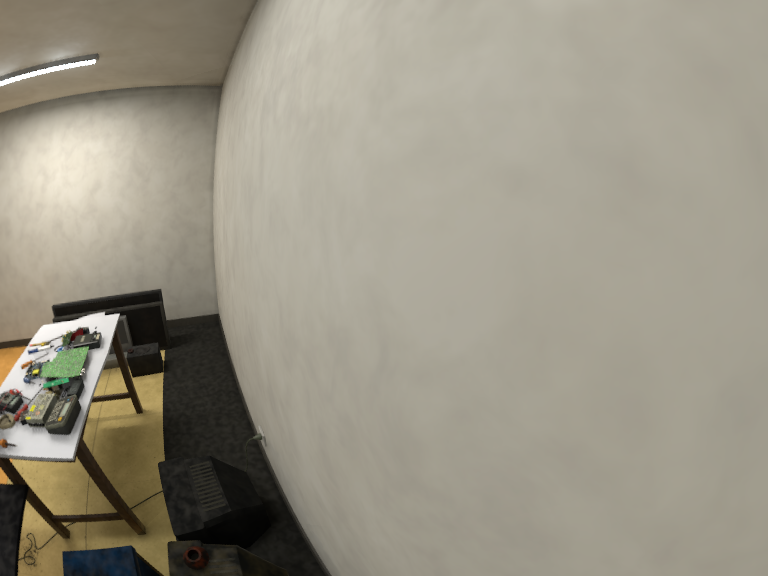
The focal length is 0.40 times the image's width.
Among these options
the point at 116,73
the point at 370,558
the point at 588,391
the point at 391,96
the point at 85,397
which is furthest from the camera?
the point at 116,73

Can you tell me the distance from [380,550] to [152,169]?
130.51 inches

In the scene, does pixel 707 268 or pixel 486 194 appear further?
pixel 486 194

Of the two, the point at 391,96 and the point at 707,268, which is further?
the point at 391,96

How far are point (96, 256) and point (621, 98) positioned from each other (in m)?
3.62

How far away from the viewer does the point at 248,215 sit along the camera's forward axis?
922 millimetres

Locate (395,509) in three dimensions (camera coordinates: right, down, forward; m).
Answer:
(0.016, 0.305, 0.346)

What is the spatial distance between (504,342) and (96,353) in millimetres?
1739

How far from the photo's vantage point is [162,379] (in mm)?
1988

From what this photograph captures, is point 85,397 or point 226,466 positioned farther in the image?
point 226,466

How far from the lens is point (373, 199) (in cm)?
30.9

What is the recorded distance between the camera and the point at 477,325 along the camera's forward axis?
0.706 ft

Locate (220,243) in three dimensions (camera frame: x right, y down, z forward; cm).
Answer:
(-120.9, -32.9, 203.1)

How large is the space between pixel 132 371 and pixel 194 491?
5.359 ft

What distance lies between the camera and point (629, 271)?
12.2 cm

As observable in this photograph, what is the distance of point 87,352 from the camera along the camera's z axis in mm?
960

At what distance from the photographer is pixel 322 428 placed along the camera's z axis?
1.755 feet

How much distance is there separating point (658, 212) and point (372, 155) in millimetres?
266

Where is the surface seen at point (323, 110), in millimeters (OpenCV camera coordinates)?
(-89, -260, 391)

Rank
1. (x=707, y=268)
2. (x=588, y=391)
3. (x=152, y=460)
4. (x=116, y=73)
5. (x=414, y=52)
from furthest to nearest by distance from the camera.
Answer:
(x=116, y=73), (x=152, y=460), (x=414, y=52), (x=588, y=391), (x=707, y=268)

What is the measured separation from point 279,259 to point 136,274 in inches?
115.52

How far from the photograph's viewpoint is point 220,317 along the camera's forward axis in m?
2.95

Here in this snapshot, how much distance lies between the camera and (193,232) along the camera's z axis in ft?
8.81
